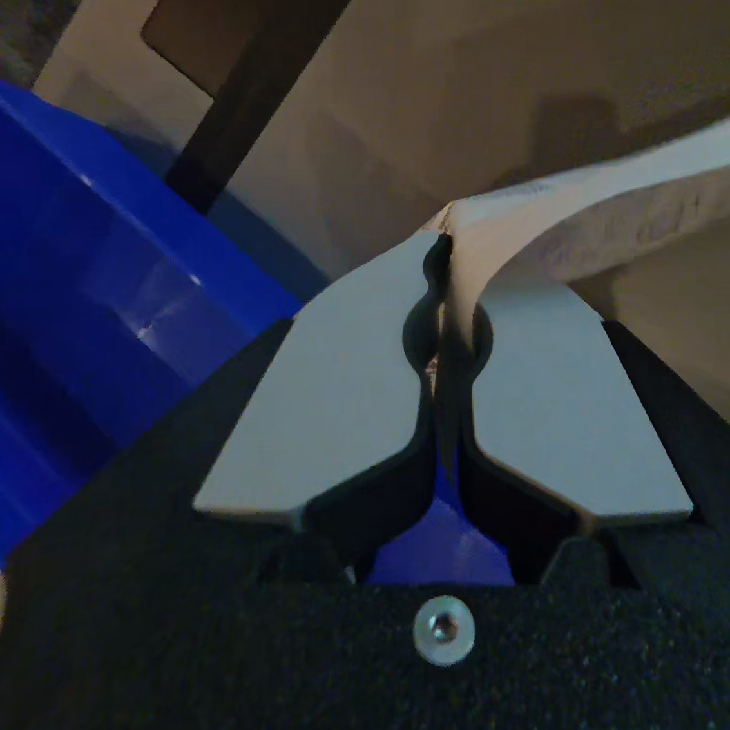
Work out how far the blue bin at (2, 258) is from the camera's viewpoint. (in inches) 18.1 inches.
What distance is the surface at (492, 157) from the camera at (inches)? 12.0 inches.
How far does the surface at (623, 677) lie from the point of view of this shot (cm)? 4.9 centimeters.
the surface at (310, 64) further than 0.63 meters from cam No.
